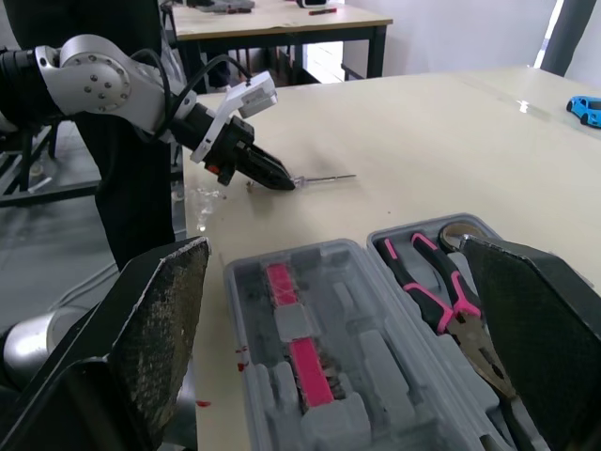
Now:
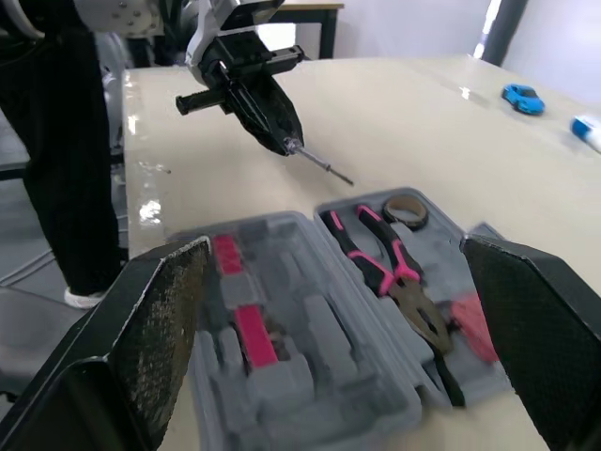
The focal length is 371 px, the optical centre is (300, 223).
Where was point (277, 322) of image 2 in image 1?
[332, 357]
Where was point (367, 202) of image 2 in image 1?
[423, 230]
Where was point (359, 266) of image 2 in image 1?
[415, 299]
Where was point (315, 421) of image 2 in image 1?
out of view
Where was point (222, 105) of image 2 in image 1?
moved
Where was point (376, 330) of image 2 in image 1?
[435, 370]
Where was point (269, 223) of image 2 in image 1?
[323, 251]
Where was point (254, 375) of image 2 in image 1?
[310, 413]
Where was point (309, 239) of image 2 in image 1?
[363, 269]
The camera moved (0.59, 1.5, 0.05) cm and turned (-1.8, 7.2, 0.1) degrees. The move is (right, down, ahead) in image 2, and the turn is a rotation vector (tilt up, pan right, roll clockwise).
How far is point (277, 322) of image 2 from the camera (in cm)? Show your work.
In image 1: (332, 357)
Lens distortion: small
With the camera's turn undone = (332, 357) rotated by (1.8, -7.2, -0.1) degrees = (285, 344)
Disparity in y = 344 - 322 = 22 px
Pixels from centre = 344 - 223 = 121 px
Depth = (focal length * move down - pixels from centre * move ahead) / disparity = (371 * 1.5 - 121 * 0.05) / 22 = (556.5 - 6.05) / 22 = 550.45 / 22 = 25.0 cm
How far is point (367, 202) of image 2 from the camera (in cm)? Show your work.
In image 1: (423, 230)
Lens distortion: small
With the camera's turn undone = (423, 230) rotated by (1.8, -7.2, -0.1) degrees = (373, 218)
Disparity in y = 218 - 202 = 16 px
Pixels from centre = 218 - 223 = -5 px
Depth = (focal length * move down - pixels from centre * move ahead) / disparity = (371 * 1.5 - (-5) * 0.05) / 16 = (556.5 - (-0.25)) / 16 = 556.75 / 16 = 34.8 cm
